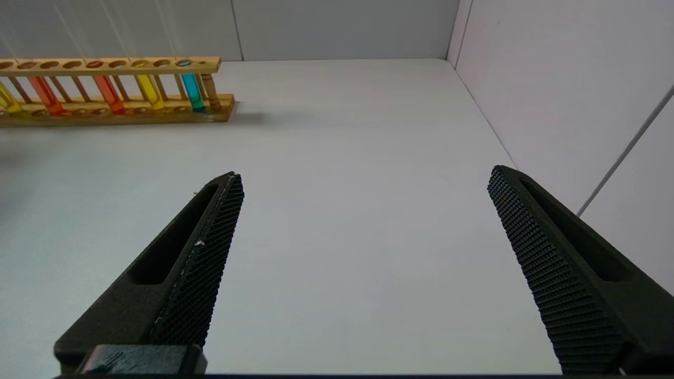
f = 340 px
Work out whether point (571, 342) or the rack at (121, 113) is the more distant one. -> rack at (121, 113)
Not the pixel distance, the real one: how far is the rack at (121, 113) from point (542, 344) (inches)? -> 23.2
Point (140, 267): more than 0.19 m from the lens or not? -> no
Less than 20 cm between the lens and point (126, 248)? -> no
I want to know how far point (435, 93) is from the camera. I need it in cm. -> 61.9
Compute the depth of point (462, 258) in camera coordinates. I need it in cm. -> 33.1
